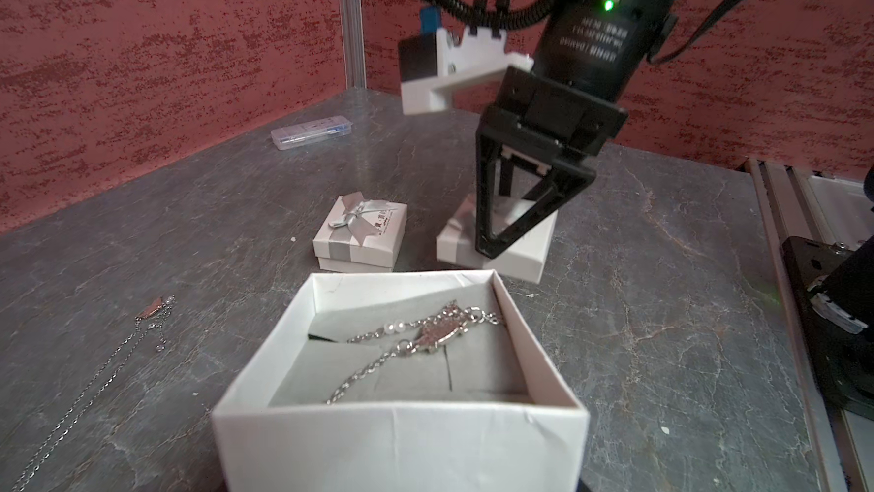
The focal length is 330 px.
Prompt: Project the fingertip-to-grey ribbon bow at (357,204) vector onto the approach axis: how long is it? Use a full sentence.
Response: The along-axis distance from the fingertips to the grey ribbon bow at (357,204) works out to 0.261 m.

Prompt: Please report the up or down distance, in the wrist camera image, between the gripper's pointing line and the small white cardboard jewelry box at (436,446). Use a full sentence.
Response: To bring the jaws onto the small white cardboard jewelry box at (436,446) vertically in the wrist view, the gripper should travel 0.032 m up.

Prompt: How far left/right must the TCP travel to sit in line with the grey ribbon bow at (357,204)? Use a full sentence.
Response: Centering the tool tip on the grey ribbon bow at (357,204) calls for a sideways translation of 0.040 m left.

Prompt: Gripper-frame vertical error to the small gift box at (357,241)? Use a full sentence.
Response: For the arm to point straight at the small gift box at (357,241), its up/down shift in the gripper frame is 0.029 m down.

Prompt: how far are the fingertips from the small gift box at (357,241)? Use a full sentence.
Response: Distance from the claw tips to the small gift box at (357,241) is estimated at 0.221 m.

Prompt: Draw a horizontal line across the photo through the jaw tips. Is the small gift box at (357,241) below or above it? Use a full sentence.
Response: The small gift box at (357,241) appears above the jaw tips in the photo.

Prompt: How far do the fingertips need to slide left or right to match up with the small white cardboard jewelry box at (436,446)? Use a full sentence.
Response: Relative to the jaws, the side-to-side position of the small white cardboard jewelry box at (436,446) is 0.007 m right.

